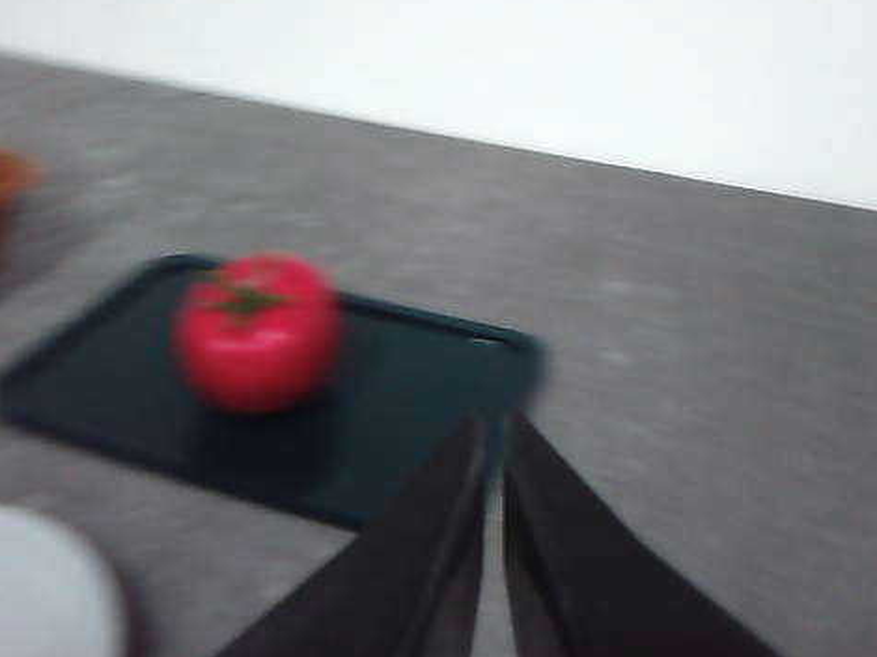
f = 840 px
Grasp planning: width of the tomato at (256, 331)? Round it. Write numbers in words. Answer: Eight centimetres.
What's the z-distance of the tray at (97, 387) from the camera? Round it. Write numbers in words. Answer: Forty-five centimetres.
